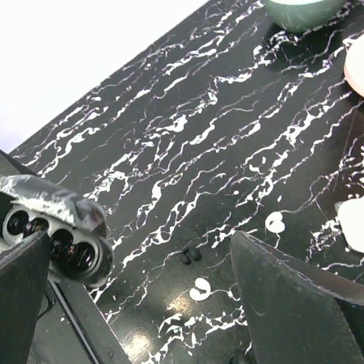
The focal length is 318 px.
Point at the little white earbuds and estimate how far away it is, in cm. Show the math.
Position in the image: (275, 222)
Edges: (275, 212), (275, 233)
Size in pixels = 233 - 212 = 21 px
True size ≈ 2.9 cm
Distance = focal length · true size / size in pixels = 318 · 2.9 / 21 = 43.9 cm
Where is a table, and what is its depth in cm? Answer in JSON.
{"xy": [203, 121], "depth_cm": 55.1}
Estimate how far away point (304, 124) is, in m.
0.49
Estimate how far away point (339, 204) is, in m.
0.40
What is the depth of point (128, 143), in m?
0.58
